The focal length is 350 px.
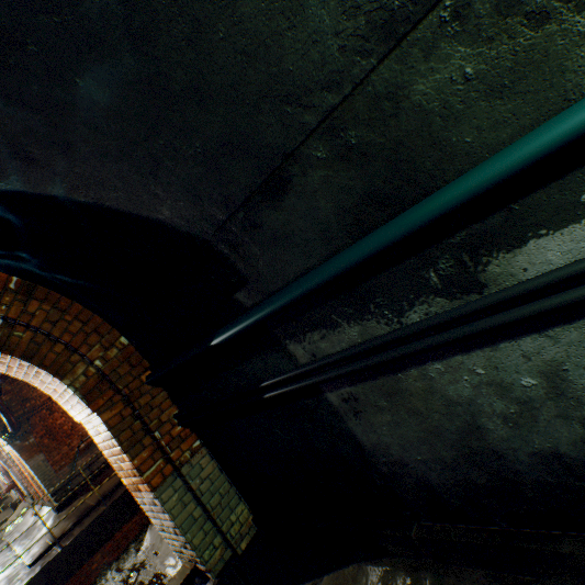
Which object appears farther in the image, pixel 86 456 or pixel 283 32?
pixel 86 456

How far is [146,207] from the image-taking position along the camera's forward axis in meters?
2.32

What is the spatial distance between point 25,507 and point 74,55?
19.9m

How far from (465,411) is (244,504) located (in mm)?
2910

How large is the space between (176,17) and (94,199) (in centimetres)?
133

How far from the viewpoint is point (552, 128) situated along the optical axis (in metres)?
1.24

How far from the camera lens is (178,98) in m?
1.73

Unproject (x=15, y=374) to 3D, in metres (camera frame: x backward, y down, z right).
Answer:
(-3.50, 0.87, -2.92)

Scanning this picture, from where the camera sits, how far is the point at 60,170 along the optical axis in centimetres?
216

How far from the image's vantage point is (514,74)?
1303mm

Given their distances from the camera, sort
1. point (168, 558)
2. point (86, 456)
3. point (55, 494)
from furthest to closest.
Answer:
point (86, 456) → point (55, 494) → point (168, 558)

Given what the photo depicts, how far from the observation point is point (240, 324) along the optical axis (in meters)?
2.45

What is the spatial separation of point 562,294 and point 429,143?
2.63 ft

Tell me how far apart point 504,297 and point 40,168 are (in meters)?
2.70

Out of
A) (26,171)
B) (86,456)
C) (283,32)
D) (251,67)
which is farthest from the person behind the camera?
(86,456)

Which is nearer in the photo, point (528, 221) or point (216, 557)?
point (528, 221)

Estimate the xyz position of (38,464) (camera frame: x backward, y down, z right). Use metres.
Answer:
(-10.13, 5.26, -7.77)

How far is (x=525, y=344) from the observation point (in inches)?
67.2

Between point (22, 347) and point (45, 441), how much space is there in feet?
33.2

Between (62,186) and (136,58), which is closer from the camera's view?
(136,58)

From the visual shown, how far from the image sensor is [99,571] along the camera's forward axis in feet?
28.2

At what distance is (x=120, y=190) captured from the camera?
2244 mm

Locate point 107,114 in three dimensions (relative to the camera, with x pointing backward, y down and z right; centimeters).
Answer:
(-184, -96, -100)
